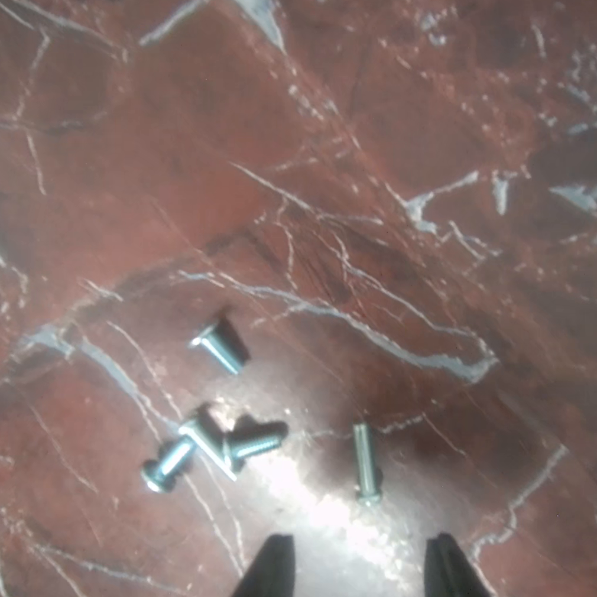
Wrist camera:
vertical fingertip jog to the pinched screw at <219, 343> in wrist frame: 33 millimeters up
wrist-cam end effector alignment to the small silvery screw at <361, 431>: 0 millimeters to the right, then 10 millimeters up
the pinched screw at <219, 343> lateral offset from the jaws: 40 millimeters to the left
the pinched screw at <219, 343> forward offset from the jaw tips along the gripper's axis: 37 millimeters
